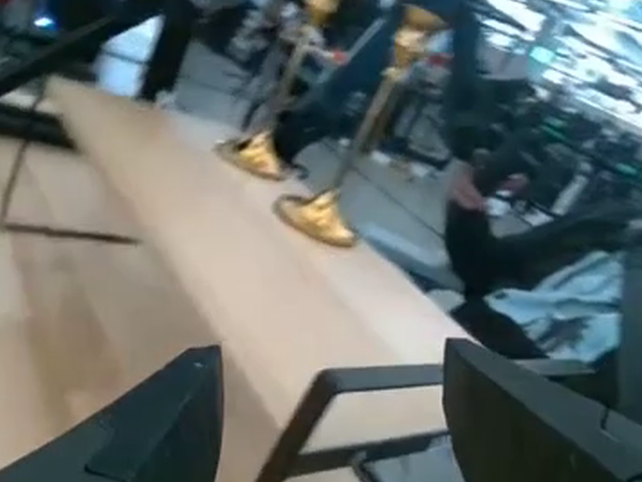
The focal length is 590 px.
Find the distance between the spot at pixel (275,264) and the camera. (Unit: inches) 13.6 in
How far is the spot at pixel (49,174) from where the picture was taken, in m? 0.656 m
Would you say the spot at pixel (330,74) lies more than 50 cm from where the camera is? yes
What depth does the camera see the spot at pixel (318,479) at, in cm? 42.4 cm
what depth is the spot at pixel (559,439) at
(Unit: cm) 7.0 cm
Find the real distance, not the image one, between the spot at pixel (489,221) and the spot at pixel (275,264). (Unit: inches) 28.2 in
